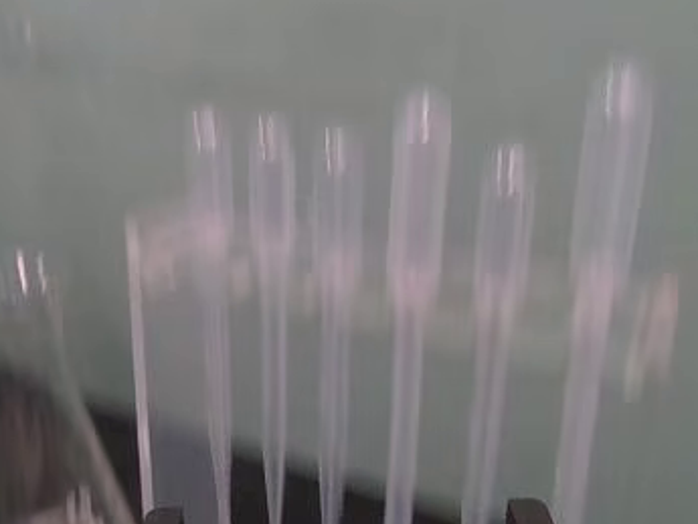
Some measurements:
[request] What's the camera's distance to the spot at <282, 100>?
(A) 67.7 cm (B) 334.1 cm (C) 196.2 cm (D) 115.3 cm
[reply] A
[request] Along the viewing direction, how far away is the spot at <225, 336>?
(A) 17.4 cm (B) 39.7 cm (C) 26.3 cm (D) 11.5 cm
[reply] C
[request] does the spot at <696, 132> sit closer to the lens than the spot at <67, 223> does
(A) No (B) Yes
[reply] B
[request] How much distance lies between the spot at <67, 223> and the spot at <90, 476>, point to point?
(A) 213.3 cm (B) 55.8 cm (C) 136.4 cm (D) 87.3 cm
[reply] B
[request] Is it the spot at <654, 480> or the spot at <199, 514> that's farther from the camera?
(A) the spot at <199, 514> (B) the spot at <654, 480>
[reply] B
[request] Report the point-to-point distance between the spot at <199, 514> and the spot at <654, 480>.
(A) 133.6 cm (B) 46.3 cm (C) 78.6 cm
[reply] B
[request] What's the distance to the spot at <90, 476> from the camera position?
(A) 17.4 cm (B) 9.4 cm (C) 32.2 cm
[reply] C
